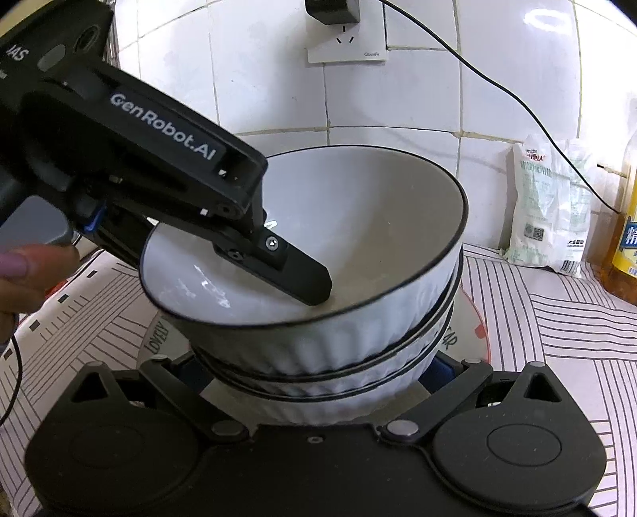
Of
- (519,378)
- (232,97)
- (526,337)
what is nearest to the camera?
(519,378)

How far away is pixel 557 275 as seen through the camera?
0.764 ft

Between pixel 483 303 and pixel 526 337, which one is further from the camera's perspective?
pixel 483 303

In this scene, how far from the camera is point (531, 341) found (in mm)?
175

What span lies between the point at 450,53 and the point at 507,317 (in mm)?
246

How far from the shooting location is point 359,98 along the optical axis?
26.2 cm

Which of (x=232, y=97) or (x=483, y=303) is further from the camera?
(x=232, y=97)

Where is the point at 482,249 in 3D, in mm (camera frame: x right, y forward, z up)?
(181, 287, 24)

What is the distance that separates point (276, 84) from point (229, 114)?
2.82 inches

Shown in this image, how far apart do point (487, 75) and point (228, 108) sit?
28.9 centimetres

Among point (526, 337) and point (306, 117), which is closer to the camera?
point (526, 337)

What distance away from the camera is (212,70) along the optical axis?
0.928ft

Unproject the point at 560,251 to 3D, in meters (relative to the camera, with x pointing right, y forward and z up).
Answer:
(0.240, 0.217, 0.019)

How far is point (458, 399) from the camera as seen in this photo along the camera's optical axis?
6.5 cm

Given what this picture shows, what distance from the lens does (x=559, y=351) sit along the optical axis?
0.16 metres

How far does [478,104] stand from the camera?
0.22 m

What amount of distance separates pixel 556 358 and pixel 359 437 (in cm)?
19.8

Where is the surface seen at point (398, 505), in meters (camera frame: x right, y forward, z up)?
(0.013, 0.035, -0.038)

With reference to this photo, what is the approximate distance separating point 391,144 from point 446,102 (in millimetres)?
74

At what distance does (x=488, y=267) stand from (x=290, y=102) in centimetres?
26.7

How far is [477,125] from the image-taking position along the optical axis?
9.30 inches

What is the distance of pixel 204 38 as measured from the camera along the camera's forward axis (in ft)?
0.85

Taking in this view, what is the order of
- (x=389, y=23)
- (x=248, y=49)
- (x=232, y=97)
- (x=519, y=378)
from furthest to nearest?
(x=232, y=97) → (x=248, y=49) → (x=389, y=23) → (x=519, y=378)
